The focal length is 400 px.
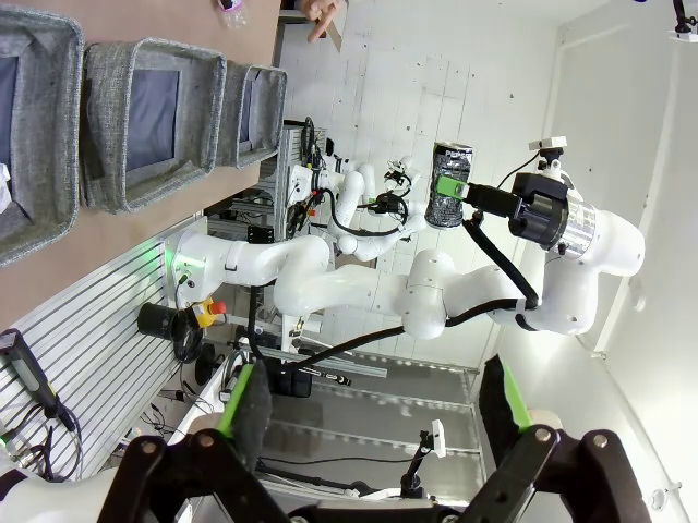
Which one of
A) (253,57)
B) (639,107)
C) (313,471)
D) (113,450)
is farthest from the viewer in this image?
(313,471)

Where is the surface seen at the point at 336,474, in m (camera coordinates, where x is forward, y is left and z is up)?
(2.902, 0.143, -1.657)

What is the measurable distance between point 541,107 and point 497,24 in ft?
3.06

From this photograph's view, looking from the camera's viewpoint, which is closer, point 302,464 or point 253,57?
point 253,57

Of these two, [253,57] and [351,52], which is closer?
[253,57]

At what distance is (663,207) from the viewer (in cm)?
161.5

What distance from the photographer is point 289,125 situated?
6.444 feet

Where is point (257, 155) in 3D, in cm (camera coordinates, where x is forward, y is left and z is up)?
(93.5, 23.9, 28.3)

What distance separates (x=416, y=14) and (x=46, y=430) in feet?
13.18

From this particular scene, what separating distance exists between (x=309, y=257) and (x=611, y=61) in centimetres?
282.6

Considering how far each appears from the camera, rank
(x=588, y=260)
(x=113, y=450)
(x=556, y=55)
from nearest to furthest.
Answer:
(x=588, y=260)
(x=113, y=450)
(x=556, y=55)

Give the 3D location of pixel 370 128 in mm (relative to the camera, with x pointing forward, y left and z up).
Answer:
(3607, -153, 1345)

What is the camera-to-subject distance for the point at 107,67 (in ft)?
1.14

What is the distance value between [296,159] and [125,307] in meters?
1.50

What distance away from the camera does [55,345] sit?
0.56 meters

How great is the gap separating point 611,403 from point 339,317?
9.097ft

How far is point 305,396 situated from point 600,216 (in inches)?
133.88

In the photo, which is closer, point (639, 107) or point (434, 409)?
point (639, 107)

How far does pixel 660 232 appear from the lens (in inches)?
64.03

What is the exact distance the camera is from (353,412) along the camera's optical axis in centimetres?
350.5

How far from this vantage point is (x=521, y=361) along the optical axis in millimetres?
3195

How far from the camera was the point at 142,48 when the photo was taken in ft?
1.30

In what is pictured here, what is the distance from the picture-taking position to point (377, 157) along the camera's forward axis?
3.69 m
